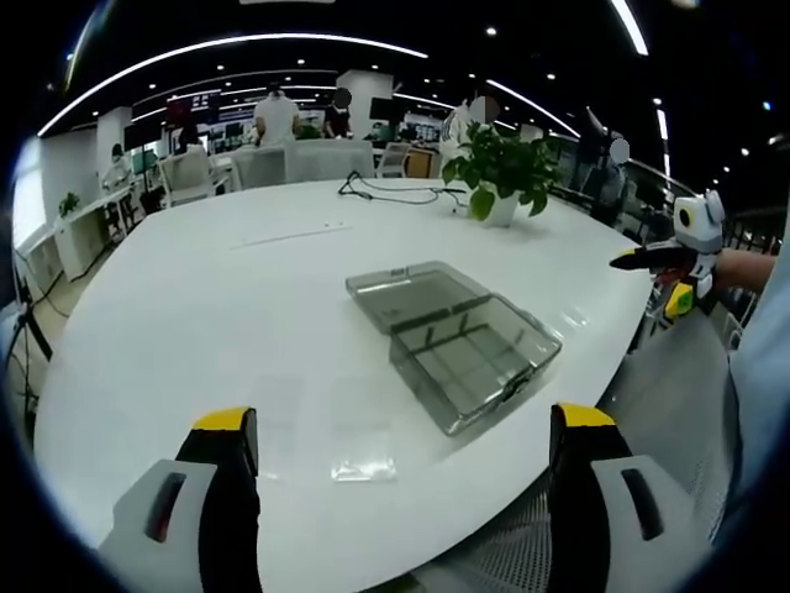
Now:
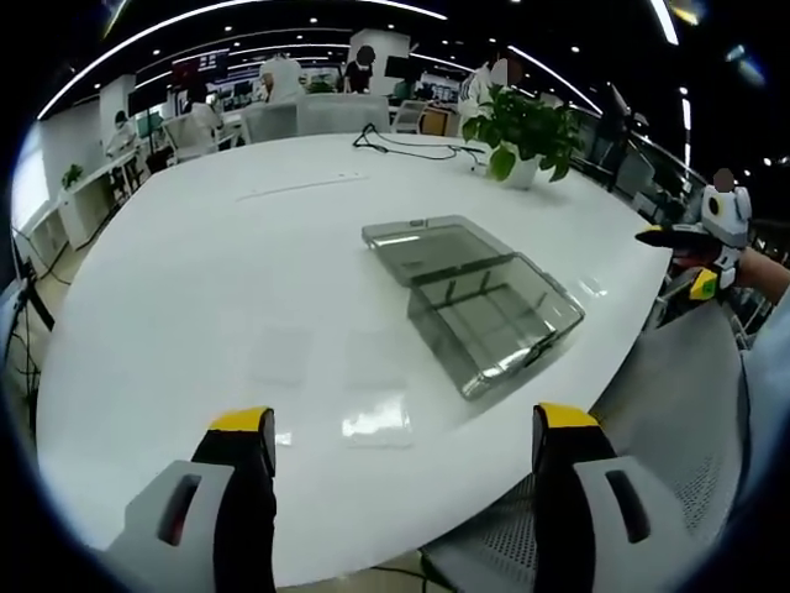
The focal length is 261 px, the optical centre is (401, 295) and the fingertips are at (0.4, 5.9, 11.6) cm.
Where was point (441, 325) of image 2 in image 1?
[419, 369]
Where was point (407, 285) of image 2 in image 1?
[388, 333]
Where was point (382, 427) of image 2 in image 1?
[367, 466]
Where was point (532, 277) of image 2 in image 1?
[509, 315]
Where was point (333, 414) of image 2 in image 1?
[321, 457]
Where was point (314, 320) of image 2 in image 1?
[301, 368]
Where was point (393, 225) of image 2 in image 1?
[375, 275]
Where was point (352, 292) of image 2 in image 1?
[337, 340]
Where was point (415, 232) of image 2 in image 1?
[396, 281]
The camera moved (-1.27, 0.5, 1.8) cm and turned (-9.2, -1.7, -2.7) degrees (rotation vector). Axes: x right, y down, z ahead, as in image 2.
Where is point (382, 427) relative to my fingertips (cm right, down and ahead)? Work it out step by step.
In image 1: (367, 466)
Lens distortion: too large to triangulate
Depth by eye ≈ 17.8 cm
Right of the camera ≈ -1.4 cm
Down from the camera ≈ 9.9 cm
From the fingertips = (right, down, depth) - fingertips = (-1.4, 9.9, 17.8) - (0.4, 5.9, 11.6) = (-1.8, 4.0, 6.2) cm
Would the fingertips close on that exact spot? no
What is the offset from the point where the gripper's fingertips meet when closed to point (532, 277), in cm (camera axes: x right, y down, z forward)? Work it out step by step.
In image 1: (509, 315)
Lens distortion: too large to triangulate
Depth by eye ≈ 28.2 cm
Right of the camera ≈ 15.6 cm
Down from the camera ≈ -2.1 cm
From the fingertips = (right, down, depth) - fingertips = (15.6, -2.1, 28.2) - (0.4, 5.9, 11.6) = (15.2, -8.0, 16.6) cm
Would the fingertips close on that exact spot? no
